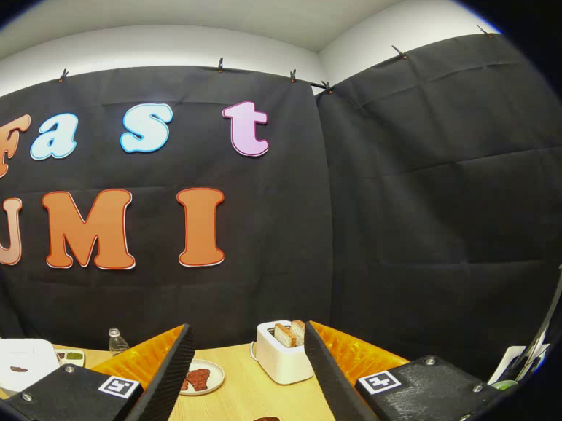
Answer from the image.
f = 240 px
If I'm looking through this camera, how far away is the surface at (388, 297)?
733 mm
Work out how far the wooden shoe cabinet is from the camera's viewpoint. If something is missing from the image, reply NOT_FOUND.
NOT_FOUND
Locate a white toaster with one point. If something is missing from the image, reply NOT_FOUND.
(279, 355)
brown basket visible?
no
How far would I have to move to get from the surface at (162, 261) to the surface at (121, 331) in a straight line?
373 mm
